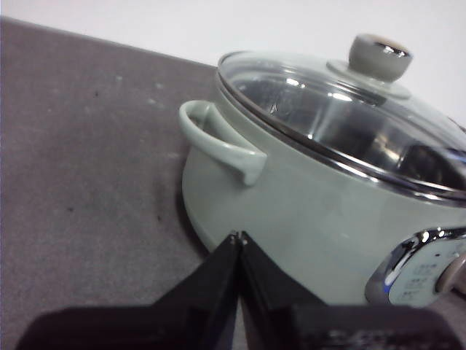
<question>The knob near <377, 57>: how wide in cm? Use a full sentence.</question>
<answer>Edge to edge, the knob near <377, 57> spans 2.9 centimetres.</answer>
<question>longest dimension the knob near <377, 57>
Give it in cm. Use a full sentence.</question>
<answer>The overall length of the knob near <377, 57> works out to 4.2 centimetres.</answer>
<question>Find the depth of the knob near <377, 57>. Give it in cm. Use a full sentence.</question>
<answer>Looking through the camera, the knob near <377, 57> is about 23.8 centimetres away.</answer>
